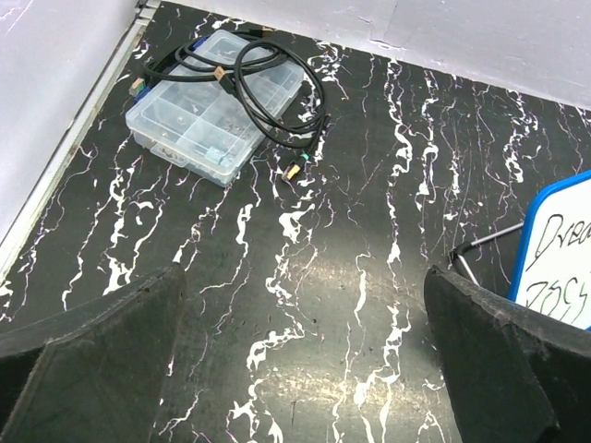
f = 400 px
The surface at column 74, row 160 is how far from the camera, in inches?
17.9 in

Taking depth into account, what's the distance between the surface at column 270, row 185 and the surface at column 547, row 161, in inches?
16.7 in

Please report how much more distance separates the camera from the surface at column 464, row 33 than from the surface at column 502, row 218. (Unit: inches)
3.9 in

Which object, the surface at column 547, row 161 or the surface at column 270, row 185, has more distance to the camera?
The surface at column 547, row 161

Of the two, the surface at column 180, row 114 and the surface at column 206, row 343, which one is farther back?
The surface at column 180, row 114

